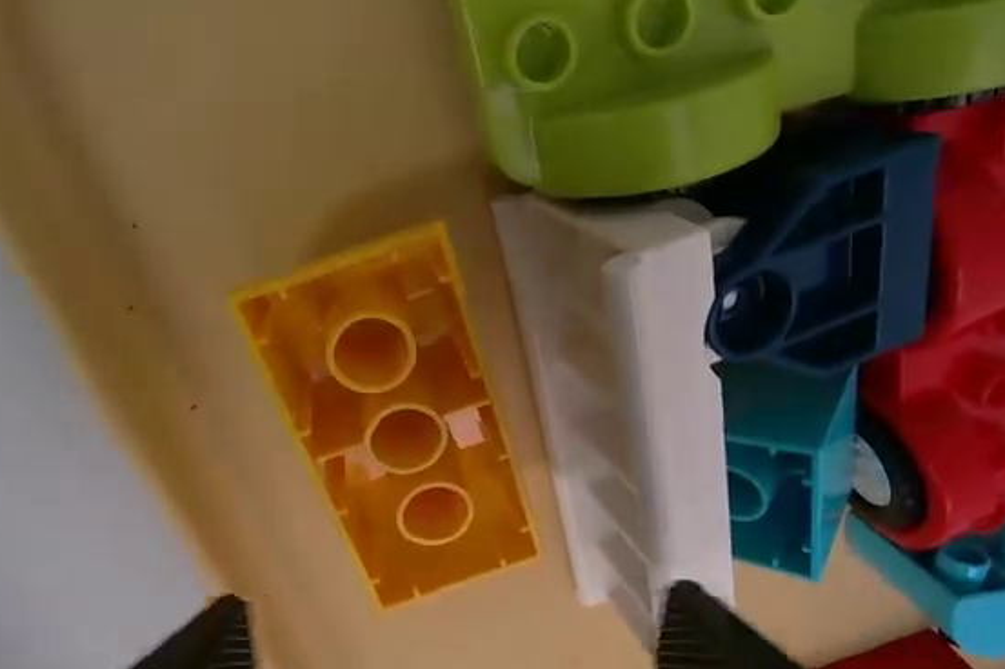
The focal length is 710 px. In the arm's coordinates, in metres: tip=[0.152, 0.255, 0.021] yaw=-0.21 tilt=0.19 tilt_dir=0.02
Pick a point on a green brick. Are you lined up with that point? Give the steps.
Green brick: at (638, 55)
Spot straight below the gripper: (422, 496)
Gap right in the image ≈ 0.030 m
Gap up in the image ≈ 0.070 m
Image right, in the arm's axes = (cos(yaw), sin(yaw)) = (cos(-0.21), sin(-0.21)) = (0.978, -0.208)
Image up, in the arm's axes = (-sin(yaw), cos(yaw)) = (0.208, 0.978)
Move = gap right * image right + gap up * image up = 0.030 * (0.978, -0.208) + 0.070 * (0.208, 0.978) = (0.044, 0.062) m
Target = tip + move = (0.152, 0.255) + (0.044, 0.062) = (0.196, 0.317) m
Distance to move = sqrt(0.044^2 + 0.062^2) = 0.076 m
Lined up (within 0.02 m)? 0.076 >= 0.02, so no
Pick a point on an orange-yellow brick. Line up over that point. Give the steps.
Orange-yellow brick: at (406, 442)
Spot straight below the gripper: (422, 496)
Gap right in the image ≈ -0.002 m
Gap up in the image ≈ 0.010 m
Image right, in the arm's axes = (cos(yaw), sin(yaw)) = (cos(-0.21), sin(-0.21)) = (0.978, -0.208)
Image up, in the arm's axes = (-sin(yaw), cos(yaw)) = (0.208, 0.978)
Move = gap right * image right + gap up * image up = -0.002 * (0.978, -0.208) + 0.010 * (0.208, 0.978) = (0.000, 0.010) m
Target = tip + move = (0.152, 0.255) + (0.000, 0.010) = (0.152, 0.265) m
Distance to move = sqrt(0.000^2 + 0.010^2) = 0.010 m
Lined up already (within 0.02 m)? 0.010 < 0.02, so yes
